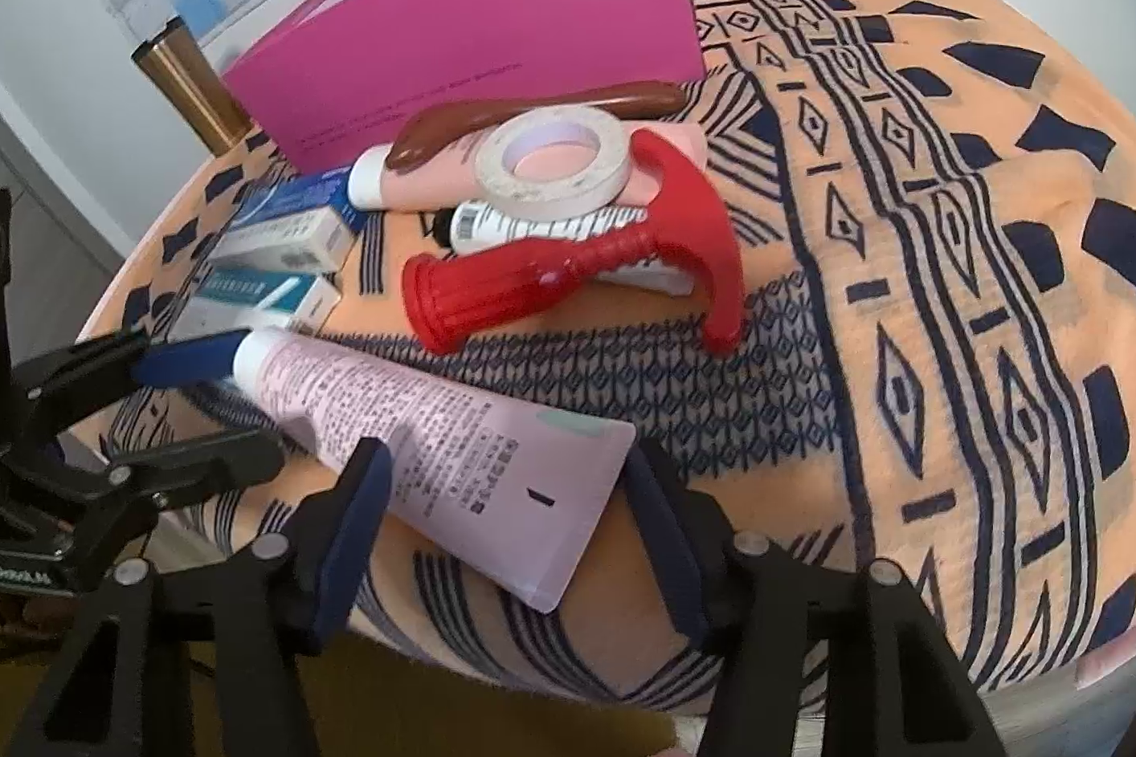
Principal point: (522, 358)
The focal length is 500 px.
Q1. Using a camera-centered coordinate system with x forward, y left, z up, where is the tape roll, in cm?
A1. [16.0, -2.7, 4.4]

